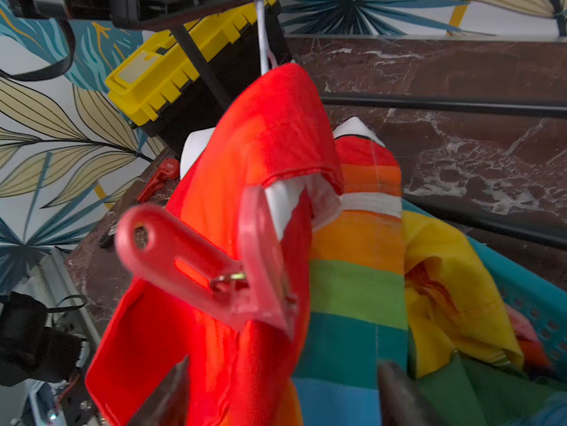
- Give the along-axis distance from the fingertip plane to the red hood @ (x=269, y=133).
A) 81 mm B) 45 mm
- B
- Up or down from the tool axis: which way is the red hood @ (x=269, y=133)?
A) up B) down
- A
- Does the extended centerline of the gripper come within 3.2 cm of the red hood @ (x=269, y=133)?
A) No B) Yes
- A
